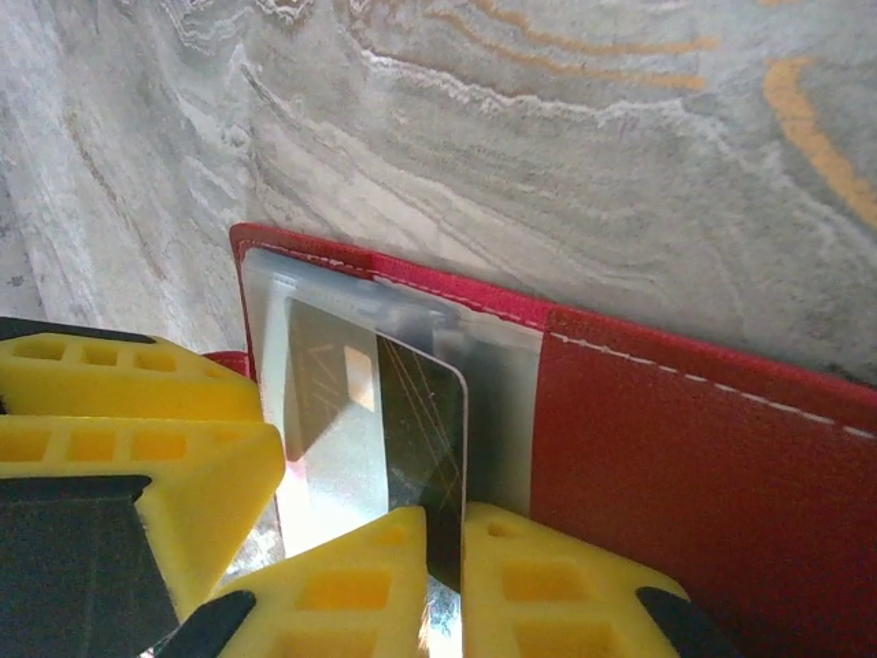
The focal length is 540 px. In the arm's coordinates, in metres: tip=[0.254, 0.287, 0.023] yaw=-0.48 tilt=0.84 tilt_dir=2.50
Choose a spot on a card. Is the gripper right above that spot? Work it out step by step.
Card: at (418, 425)
Going straight down, the gripper lands at: (446, 532)
Gap right in the image: about -0.005 m
Gap up in the image: about 0.020 m
Image right, in the arm's axes = (cos(yaw), sin(yaw)) = (cos(-0.48), sin(-0.48)) = (0.887, -0.462)
Image up, in the arm's axes = (-sin(yaw), cos(yaw)) = (0.462, 0.887)
Move = gap right * image right + gap up * image up = -0.005 * (0.887, -0.462) + 0.020 * (0.462, 0.887) = (0.005, 0.020) m
Goal = tip + move = (0.254, 0.287) + (0.005, 0.020) = (0.259, 0.307) m
Length of the move = sqrt(0.005^2 + 0.020^2) = 0.021 m
Lined up (within 0.02 m)? 0.021 >= 0.02, so no
